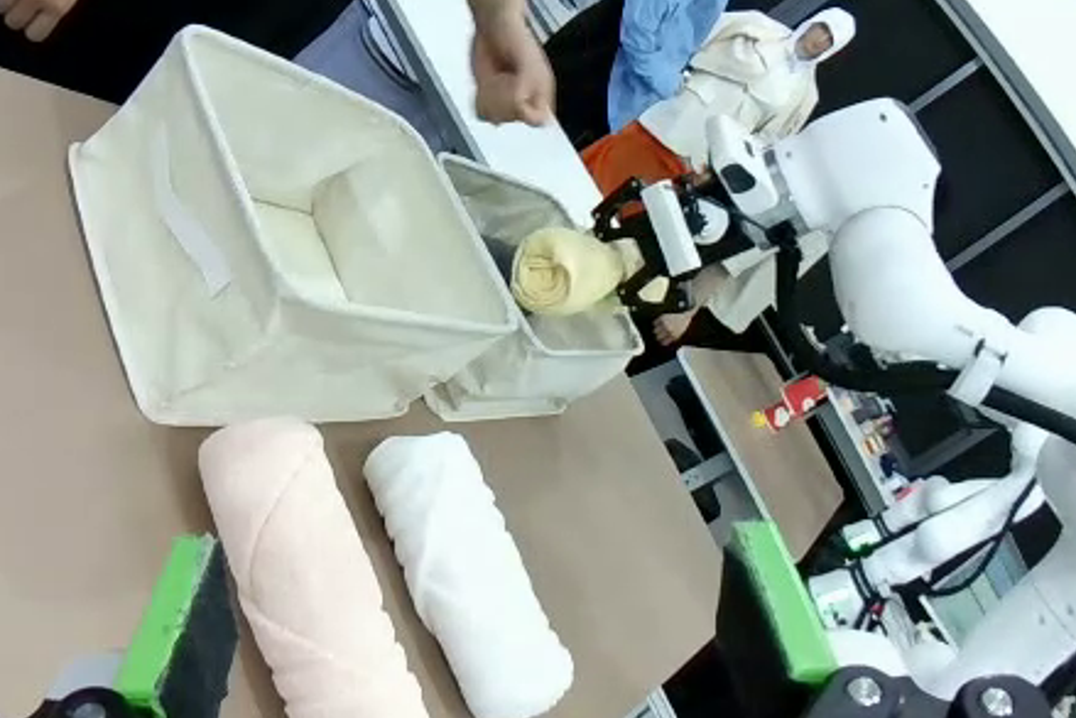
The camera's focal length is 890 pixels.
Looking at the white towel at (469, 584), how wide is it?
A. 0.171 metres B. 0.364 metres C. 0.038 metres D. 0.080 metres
D
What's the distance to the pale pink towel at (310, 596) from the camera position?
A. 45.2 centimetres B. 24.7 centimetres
A
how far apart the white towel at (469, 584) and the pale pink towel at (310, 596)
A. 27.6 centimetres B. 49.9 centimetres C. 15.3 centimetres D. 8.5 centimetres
C
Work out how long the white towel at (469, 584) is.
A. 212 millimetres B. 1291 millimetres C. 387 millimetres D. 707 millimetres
A
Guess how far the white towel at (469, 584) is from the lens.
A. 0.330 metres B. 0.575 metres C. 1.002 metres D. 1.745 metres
B
